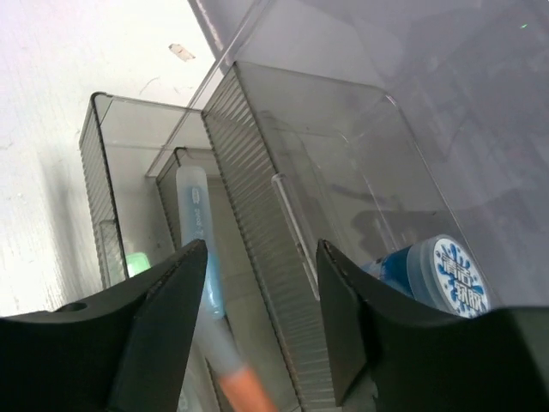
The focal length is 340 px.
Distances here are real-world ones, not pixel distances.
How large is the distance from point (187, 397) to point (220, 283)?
3.86 inches

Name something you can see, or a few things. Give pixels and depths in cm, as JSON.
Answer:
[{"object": "light-blue marker", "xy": [199, 232], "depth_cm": 24.5}]

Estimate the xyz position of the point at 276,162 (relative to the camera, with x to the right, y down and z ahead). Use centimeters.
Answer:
(0.1, -2.7, 19.0)

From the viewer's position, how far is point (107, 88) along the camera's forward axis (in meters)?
0.336

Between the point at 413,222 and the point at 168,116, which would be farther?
the point at 413,222

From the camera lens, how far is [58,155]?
280 mm

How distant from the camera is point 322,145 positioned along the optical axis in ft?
1.044

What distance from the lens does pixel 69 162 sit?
0.283 metres

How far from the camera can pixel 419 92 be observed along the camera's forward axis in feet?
1.020

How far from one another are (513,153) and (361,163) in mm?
128

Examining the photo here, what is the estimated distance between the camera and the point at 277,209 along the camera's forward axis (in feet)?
0.628

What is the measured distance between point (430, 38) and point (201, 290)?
0.291m

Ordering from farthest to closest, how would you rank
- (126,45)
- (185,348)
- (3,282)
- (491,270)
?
(126,45) → (491,270) → (3,282) → (185,348)

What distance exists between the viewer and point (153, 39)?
40.5 centimetres

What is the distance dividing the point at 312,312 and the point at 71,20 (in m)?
0.381

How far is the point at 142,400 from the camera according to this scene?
0.269 feet

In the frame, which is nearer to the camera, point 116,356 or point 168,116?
point 116,356

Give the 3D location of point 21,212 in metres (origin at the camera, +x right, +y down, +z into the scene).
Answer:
(-0.188, 0.001, 0.247)
